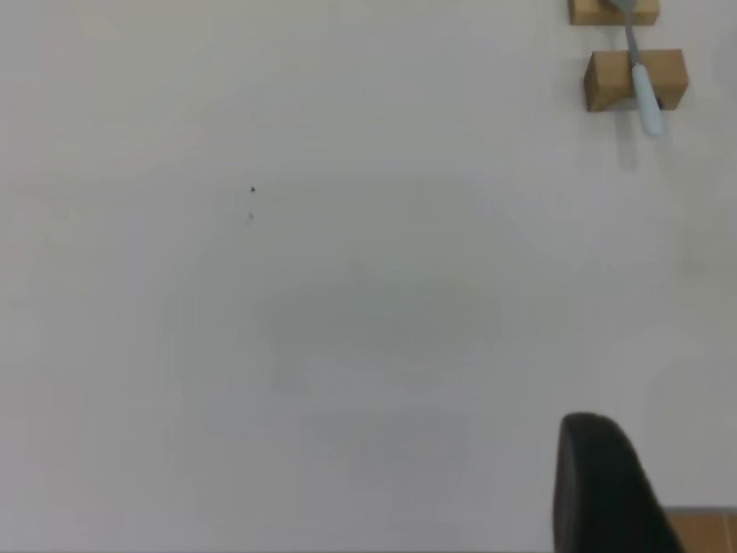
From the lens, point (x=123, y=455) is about 48.4 cm away.
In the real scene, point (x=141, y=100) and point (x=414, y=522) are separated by 35.5 cm, point to point.
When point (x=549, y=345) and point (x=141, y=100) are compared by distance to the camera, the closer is point (x=549, y=345).
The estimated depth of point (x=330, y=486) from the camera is 47.1 cm.
